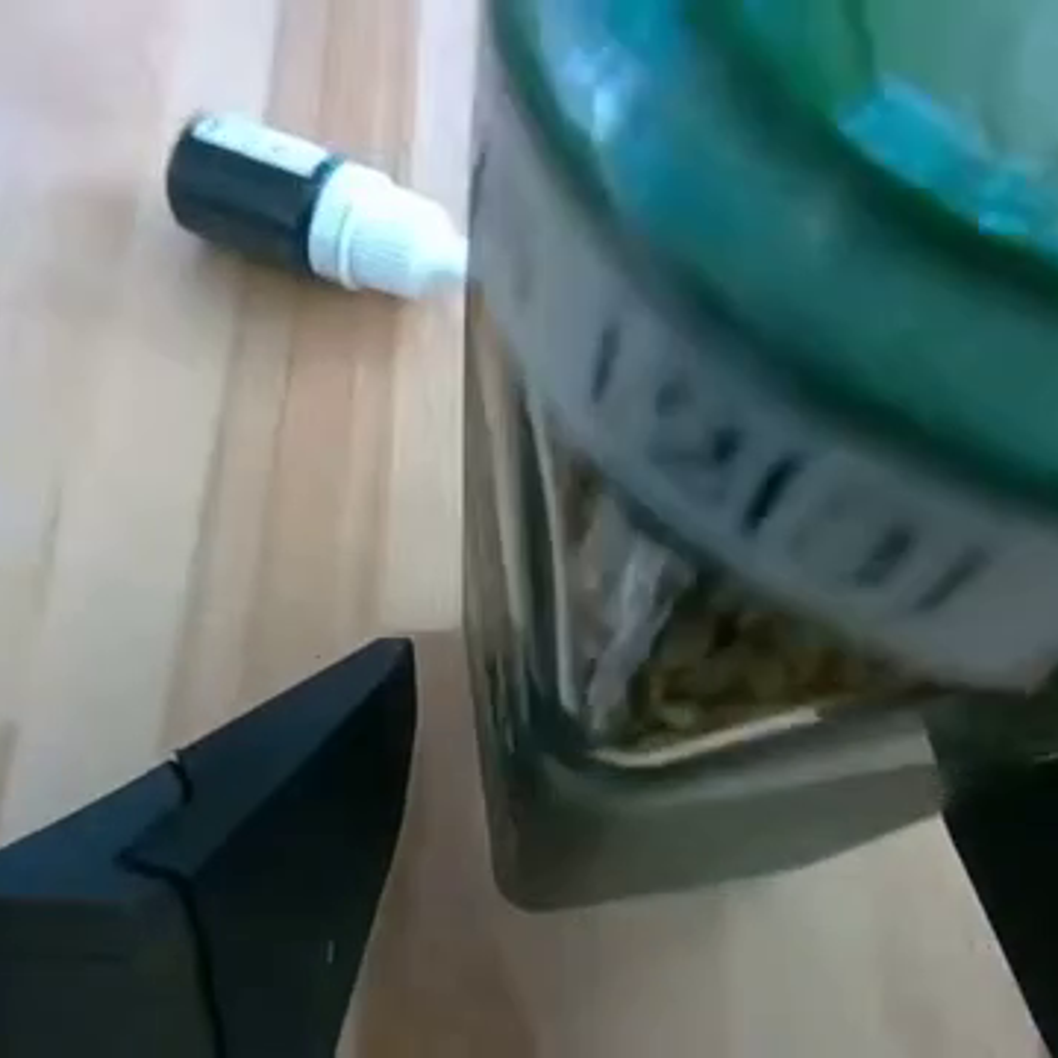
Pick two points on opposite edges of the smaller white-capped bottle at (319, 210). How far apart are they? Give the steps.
Physical span ~ 1.8 cm
Edge pixels: (300, 268), (337, 156)
Span in pixels = sqrt((337 - 300)**2 + (268 - 156)**2) = 118 px
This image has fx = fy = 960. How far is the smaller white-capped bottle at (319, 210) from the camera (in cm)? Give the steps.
Distance = focal length * physical span / span in pixels = 960 * 1.8 / 118 = 14.6 cm
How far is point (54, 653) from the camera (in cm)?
12.3
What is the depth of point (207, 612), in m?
0.128
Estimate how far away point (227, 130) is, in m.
0.142
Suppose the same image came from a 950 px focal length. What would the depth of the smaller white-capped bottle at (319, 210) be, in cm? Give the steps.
Distance = focal length * physical span / span in pixels = 950 * 1.8 / 118 = 14.5 cm
